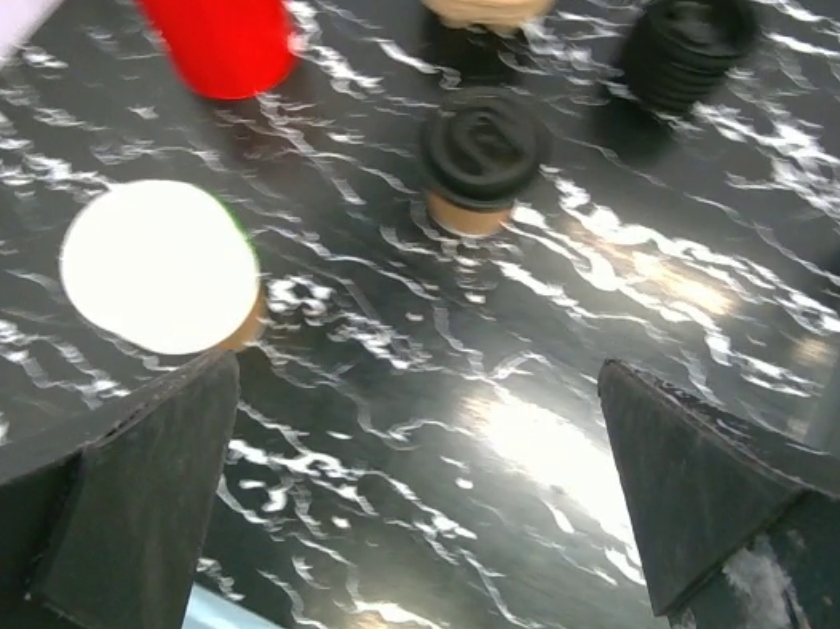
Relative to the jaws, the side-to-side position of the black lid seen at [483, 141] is 3.4 cm right.
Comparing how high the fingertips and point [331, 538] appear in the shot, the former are higher.
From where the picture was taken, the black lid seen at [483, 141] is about 40.2 cm away.
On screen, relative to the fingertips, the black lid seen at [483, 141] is higher.
